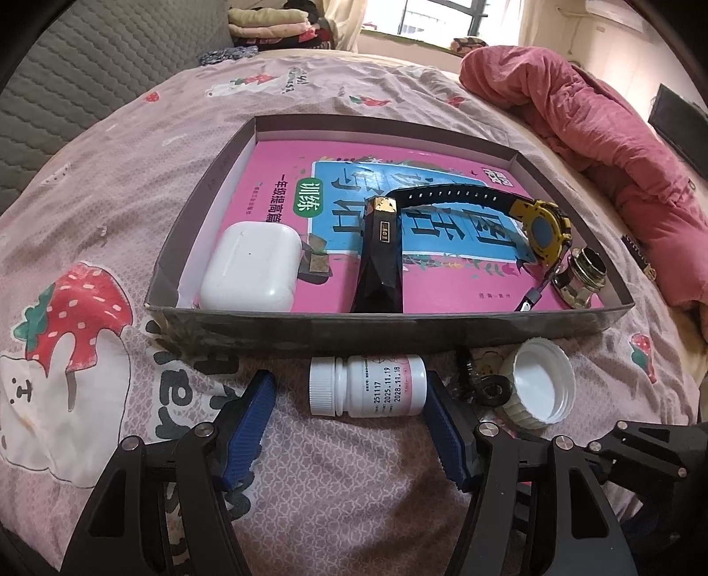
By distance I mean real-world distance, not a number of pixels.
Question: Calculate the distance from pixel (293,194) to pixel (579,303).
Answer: 219 mm

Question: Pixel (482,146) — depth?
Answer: 245 mm

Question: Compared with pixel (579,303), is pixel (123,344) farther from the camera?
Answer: no

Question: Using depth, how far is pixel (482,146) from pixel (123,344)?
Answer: 355 mm

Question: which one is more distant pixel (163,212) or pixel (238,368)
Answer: pixel (163,212)

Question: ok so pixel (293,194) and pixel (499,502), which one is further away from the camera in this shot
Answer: pixel (293,194)

